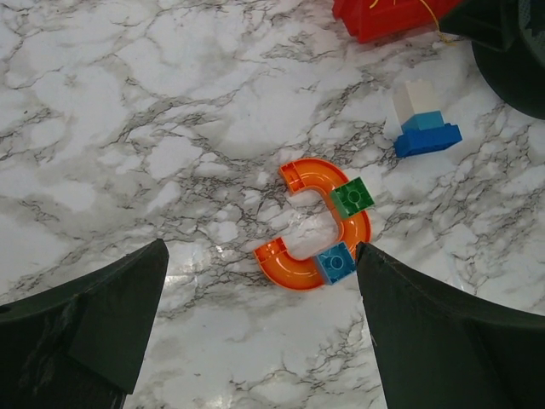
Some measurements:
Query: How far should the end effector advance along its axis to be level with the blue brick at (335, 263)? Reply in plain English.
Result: 8.7 centimeters in the pointing direction.
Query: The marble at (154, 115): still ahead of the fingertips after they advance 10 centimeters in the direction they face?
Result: yep
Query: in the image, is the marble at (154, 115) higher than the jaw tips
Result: Yep.
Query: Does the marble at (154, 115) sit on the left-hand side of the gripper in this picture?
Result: yep
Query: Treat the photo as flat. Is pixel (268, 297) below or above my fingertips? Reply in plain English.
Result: In the photo, pixel (268, 297) is below the fingertips.
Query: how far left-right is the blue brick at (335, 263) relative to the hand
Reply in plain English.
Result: It's 6.6 centimeters to the right.
